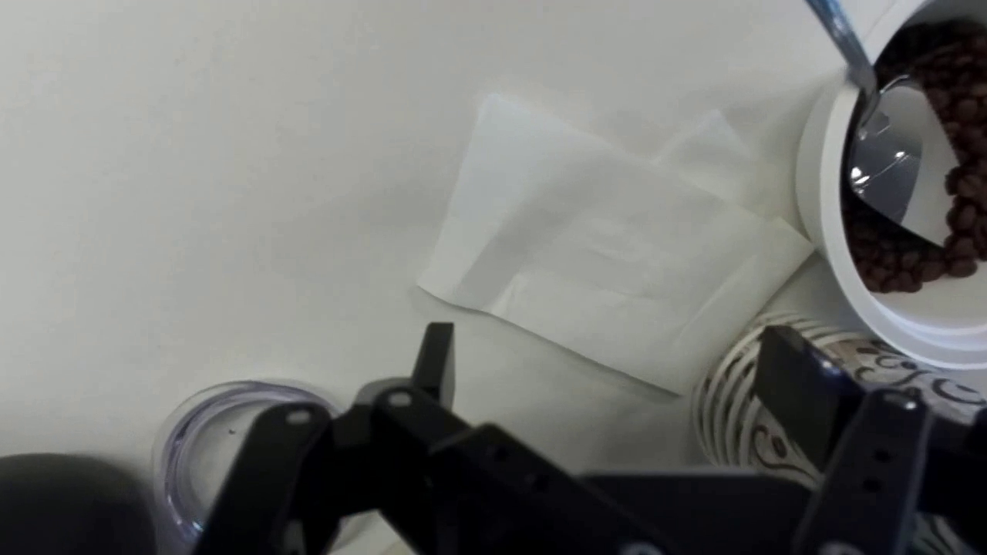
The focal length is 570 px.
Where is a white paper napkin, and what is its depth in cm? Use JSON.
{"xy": [591, 249], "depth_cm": 24.2}
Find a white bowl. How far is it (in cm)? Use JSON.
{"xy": [930, 322], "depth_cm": 22.8}
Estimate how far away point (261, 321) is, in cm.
22.1
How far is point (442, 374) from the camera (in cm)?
12.9
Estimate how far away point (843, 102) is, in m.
0.187
